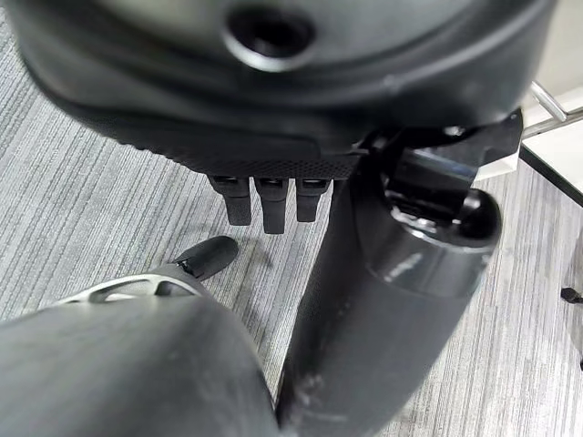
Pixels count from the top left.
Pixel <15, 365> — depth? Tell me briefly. The depth is 0.116 meters.
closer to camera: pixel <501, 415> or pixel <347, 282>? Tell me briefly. Pixel <347, 282> is nearer.
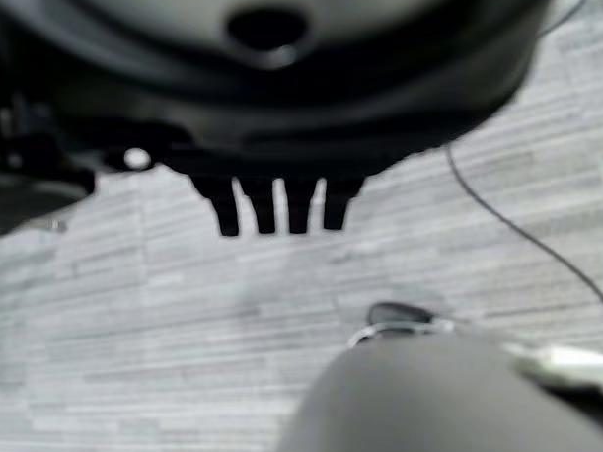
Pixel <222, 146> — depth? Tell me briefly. The depth is 0.066 meters.
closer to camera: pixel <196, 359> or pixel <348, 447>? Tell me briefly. Pixel <348, 447> is nearer.
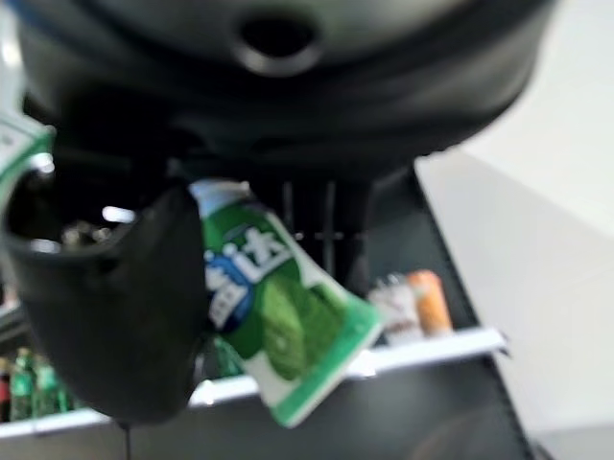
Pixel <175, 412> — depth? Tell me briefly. The depth is 0.086 meters.
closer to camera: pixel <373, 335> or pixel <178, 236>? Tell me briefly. Pixel <178, 236> is nearer.
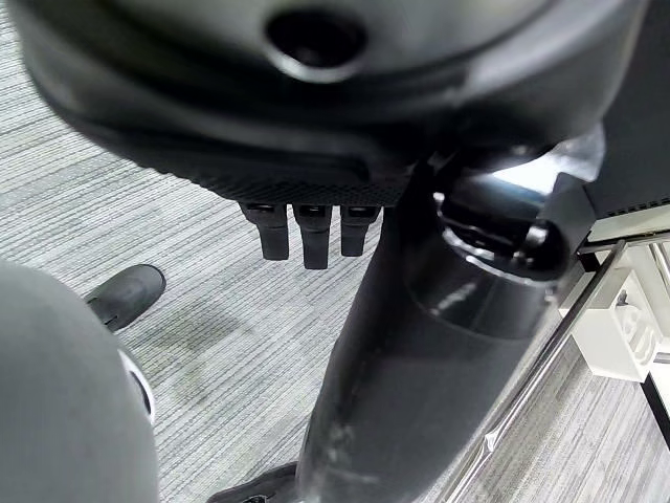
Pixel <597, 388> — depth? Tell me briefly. The depth is 1.077 meters.
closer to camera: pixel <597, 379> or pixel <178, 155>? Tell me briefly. Pixel <178, 155> is nearer.
